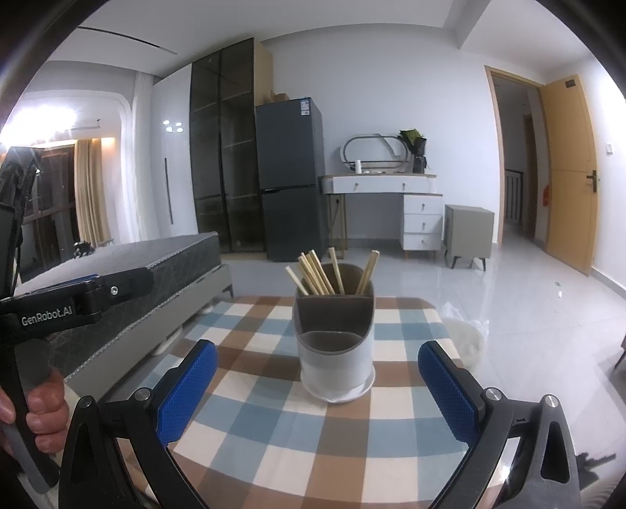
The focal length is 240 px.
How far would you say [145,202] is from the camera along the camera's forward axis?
2167mm

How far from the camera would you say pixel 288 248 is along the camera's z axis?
2030 mm

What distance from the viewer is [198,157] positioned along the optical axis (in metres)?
1.984

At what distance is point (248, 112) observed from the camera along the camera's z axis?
1.751 m

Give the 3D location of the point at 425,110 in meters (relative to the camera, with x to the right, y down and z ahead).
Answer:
(1.014, -1.535, 1.758)

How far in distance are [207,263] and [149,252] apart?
0.324 meters

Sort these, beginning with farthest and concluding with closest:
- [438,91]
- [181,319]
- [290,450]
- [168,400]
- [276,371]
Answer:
[438,91] > [181,319] > [276,371] > [290,450] > [168,400]

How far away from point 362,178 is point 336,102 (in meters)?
0.949

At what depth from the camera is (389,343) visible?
17.18 inches

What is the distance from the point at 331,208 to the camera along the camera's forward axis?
2.260 meters

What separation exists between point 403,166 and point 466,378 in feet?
7.572

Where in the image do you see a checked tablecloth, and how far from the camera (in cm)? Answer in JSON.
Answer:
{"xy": [313, 431], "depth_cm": 26.8}

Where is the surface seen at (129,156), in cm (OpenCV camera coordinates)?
(-217.1, -132.0, 189.0)

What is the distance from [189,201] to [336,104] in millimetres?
1765

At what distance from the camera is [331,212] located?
2.275 metres

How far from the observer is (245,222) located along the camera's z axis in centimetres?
214.1

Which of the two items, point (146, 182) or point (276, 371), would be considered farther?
point (146, 182)

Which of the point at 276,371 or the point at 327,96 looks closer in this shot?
the point at 276,371
